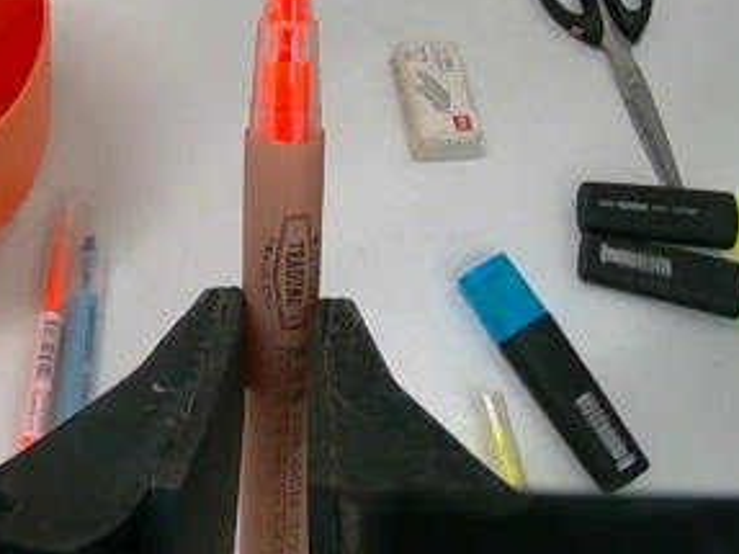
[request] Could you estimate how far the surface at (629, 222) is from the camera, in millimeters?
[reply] About 457 millimeters
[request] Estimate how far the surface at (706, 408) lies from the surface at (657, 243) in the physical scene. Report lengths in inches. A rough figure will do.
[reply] About 3 inches
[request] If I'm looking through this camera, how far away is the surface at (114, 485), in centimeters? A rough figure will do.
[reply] About 8 centimeters
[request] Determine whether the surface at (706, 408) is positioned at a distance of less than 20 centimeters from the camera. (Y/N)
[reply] N
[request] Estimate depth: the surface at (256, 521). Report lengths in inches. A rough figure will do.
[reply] About 6 inches
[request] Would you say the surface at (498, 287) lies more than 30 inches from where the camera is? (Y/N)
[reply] N
